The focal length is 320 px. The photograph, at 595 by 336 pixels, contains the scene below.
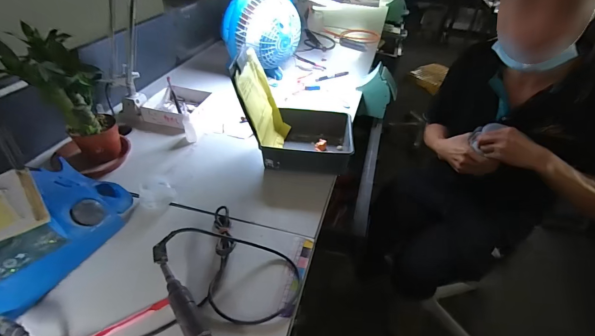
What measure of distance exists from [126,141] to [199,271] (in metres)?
0.337

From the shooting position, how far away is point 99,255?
0.464 m

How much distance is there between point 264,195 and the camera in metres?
0.583

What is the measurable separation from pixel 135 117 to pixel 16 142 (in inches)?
8.39

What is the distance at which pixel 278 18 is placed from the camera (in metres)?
0.857

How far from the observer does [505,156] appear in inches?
25.38

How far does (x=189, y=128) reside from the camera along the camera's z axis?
2.272 ft

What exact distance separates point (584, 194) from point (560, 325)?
114.8 centimetres

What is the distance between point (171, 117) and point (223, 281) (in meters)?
0.438

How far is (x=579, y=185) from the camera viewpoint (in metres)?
0.626

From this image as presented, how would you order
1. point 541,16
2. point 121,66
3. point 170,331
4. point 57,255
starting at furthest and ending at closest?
point 121,66
point 541,16
point 57,255
point 170,331

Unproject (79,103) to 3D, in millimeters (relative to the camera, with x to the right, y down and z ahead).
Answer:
(-366, -107, 561)

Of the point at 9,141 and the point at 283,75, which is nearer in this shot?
the point at 9,141

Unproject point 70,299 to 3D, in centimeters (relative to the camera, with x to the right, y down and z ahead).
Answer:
(-28.7, 16.7, 41.7)

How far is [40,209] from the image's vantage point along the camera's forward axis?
41.9 centimetres

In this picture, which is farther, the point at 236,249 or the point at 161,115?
the point at 161,115

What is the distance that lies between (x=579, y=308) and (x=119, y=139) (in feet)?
6.121

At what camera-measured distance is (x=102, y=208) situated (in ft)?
1.605

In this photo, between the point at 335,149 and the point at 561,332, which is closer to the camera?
the point at 335,149

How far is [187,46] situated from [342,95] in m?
0.526

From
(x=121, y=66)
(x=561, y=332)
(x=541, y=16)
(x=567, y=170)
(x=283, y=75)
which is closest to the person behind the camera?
(x=541, y=16)

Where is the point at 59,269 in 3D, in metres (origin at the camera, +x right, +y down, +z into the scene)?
(-0.309, 0.133, 0.430)

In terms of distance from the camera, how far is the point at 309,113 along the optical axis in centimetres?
74.3
